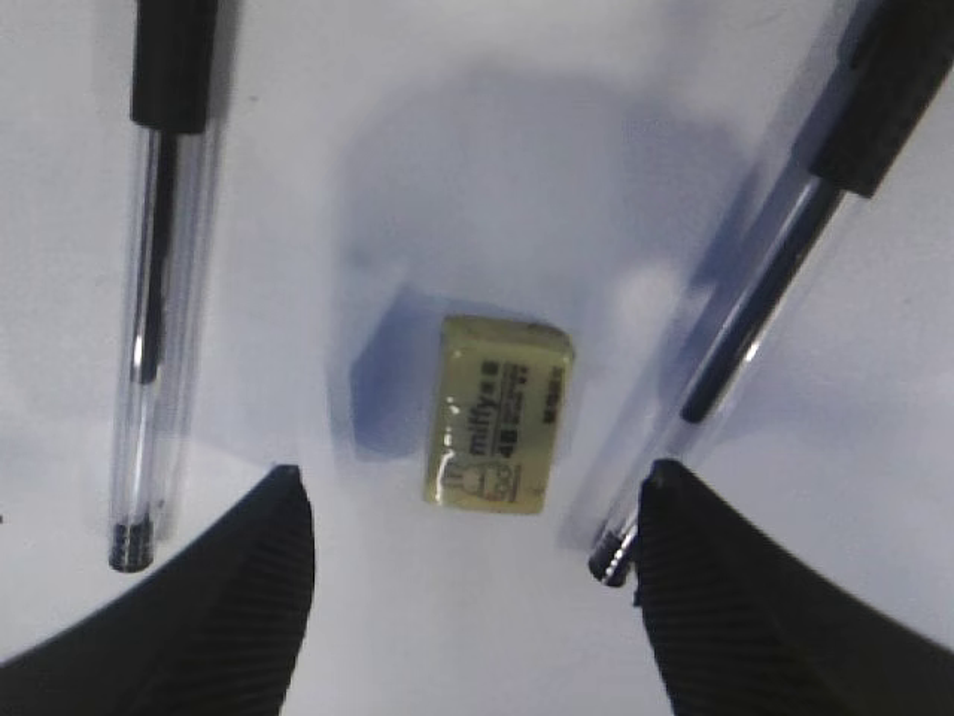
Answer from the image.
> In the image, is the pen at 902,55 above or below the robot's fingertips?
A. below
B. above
B
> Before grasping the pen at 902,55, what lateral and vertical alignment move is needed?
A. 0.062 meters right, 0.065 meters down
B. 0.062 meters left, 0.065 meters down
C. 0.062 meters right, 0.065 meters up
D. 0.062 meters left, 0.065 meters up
C
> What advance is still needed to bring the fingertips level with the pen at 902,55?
0.012 meters
